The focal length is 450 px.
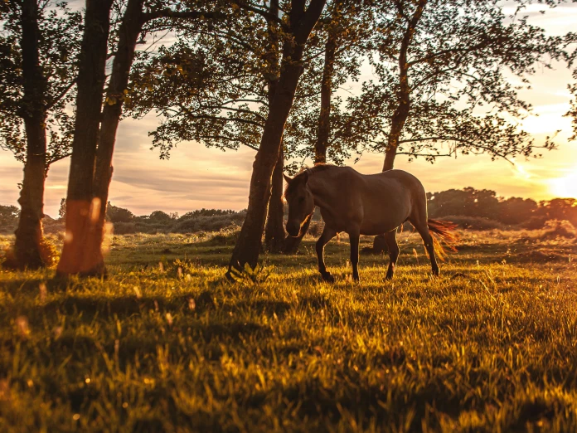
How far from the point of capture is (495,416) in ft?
9.12

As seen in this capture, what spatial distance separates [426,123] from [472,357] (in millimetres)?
18490

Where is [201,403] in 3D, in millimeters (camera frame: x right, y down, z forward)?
(-526, 1125, 2689)

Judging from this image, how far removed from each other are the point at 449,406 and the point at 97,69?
845cm

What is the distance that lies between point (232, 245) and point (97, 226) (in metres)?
16.8

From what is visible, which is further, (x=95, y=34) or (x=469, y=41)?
(x=469, y=41)

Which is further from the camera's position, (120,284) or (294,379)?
(120,284)

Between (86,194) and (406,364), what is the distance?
6.94 m

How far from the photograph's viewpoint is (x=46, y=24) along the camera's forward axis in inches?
570

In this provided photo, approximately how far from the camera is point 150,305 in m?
5.42

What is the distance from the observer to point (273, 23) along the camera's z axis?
32.4 ft

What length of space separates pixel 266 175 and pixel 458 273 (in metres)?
5.99

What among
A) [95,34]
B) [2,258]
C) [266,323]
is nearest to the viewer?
[266,323]

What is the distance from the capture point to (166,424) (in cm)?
246

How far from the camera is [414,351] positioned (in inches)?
156

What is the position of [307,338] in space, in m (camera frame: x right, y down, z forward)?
(0.18, 1.16, 4.26)

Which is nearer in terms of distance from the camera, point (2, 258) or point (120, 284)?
point (120, 284)

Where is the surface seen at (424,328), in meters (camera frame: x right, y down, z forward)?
(1.49, 1.23, 4.92)

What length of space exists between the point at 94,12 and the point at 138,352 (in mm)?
7583

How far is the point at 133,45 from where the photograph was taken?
30.5 ft

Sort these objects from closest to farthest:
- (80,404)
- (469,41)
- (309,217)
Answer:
(80,404), (309,217), (469,41)

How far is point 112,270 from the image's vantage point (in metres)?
11.3

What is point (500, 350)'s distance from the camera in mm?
4295
